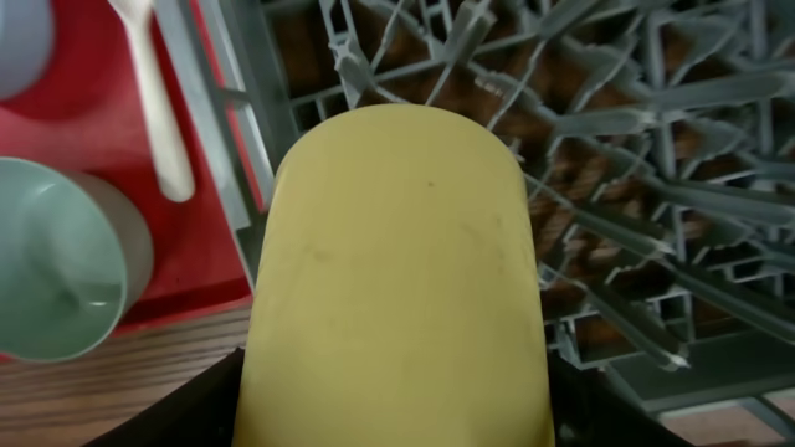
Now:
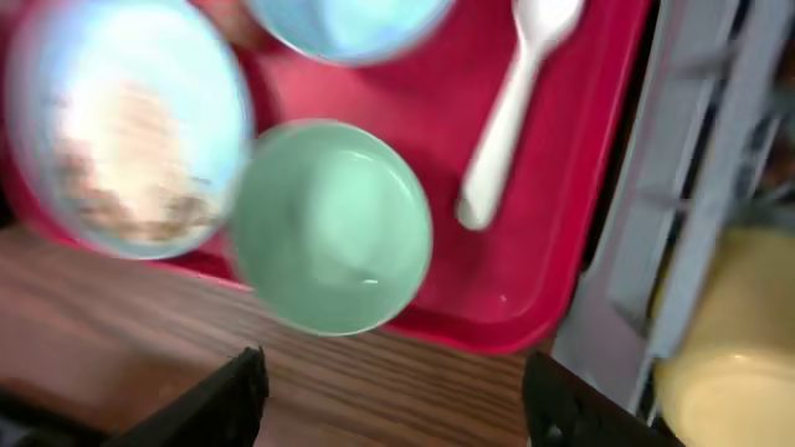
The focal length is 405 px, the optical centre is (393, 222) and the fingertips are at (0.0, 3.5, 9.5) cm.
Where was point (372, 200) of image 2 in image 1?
[86, 216]
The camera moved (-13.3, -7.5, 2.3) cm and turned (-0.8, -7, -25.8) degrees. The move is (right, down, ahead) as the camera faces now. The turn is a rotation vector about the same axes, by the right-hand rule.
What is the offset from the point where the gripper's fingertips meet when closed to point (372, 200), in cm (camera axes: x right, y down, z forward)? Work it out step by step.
Same point in image 1: (86, 216)
Lens distortion: small
With the camera's turn undone = (86, 216) rotated by (0.8, 7, 25.8) degrees = (187, 98)
Disparity in x = 187 - 372 = -185 px
Pixels from centre = 187 - 393 = -206 px
Depth = (focal length * move right - pixels from centre * move ahead) / disparity = (405 * (-13.3) - (-206) * 2.3) / (-185) = (-5386.5 - (-473.8)) / (-185) = -4912.7 / (-185) = 26.6 cm
Right of the camera = (x - centre x) * depth / focal length = (372 - 393) * 26.6 / 405 = -1.4 cm
Down from the camera = (y - centre y) * depth / focal length = (200 - 222) * 26.6 / 405 = -1.4 cm
From the fingertips = (right, down, depth) - fingertips = (-1.4, -1.4, 26.6) - (0.0, 3.5, 9.5) = (-1.4, -4.9, 17.1) cm
Would the fingertips close on that exact spot? no
